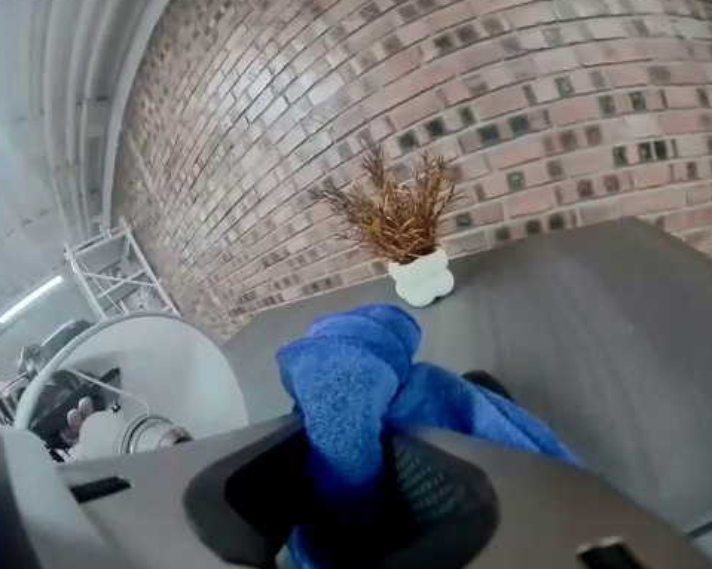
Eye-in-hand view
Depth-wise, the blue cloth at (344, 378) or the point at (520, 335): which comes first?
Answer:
the blue cloth at (344, 378)
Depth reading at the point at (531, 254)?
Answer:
approx. 36.8 cm
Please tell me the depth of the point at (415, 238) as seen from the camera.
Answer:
approx. 32.7 cm
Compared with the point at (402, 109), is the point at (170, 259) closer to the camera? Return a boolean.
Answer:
false
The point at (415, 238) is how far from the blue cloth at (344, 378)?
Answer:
approx. 27.6 cm
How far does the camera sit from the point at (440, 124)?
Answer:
approx. 48.3 cm
